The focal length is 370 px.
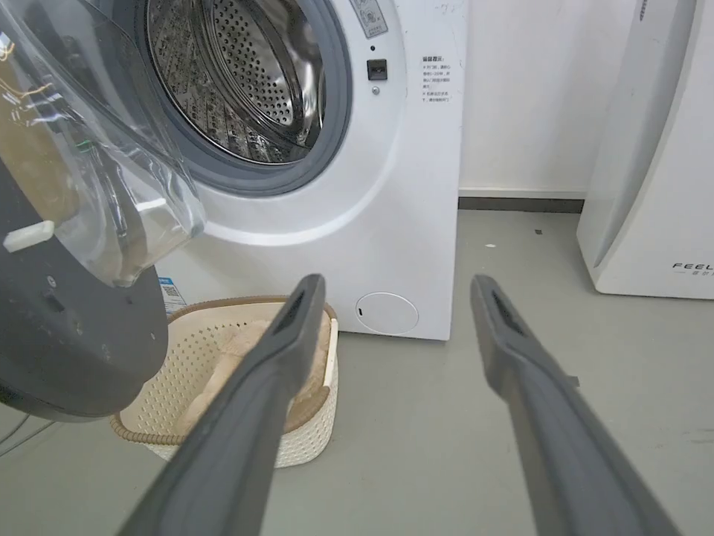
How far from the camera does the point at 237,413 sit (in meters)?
0.070

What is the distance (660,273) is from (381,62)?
25.50 inches

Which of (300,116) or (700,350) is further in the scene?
(300,116)

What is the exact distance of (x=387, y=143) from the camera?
0.465 meters

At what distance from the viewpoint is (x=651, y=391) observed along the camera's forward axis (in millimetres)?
553

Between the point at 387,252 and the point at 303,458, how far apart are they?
32.4cm

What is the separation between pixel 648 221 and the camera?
0.579m

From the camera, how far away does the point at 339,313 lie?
0.673 m

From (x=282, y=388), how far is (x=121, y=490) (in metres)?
0.673

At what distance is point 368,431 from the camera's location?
58.4cm

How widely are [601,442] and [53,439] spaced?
86.8 cm

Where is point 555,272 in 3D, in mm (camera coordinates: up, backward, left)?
(-9, -802, -457)

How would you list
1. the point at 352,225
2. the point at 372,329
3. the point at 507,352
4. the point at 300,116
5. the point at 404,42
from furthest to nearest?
the point at 300,116
the point at 372,329
the point at 352,225
the point at 404,42
the point at 507,352

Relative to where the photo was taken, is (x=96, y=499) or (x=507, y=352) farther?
(x=96, y=499)

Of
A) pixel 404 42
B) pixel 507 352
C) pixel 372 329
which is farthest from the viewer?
pixel 372 329

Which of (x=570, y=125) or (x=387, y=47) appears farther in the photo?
(x=570, y=125)

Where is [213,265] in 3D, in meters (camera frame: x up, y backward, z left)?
(0.005, -0.672, 0.253)

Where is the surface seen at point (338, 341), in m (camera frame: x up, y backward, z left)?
(-0.145, -0.734, 0.035)

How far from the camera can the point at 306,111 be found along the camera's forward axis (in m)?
0.852

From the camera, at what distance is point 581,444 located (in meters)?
0.061

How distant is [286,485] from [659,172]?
0.739 metres

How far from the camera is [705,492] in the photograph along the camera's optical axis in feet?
1.420

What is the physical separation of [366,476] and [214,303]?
0.367m
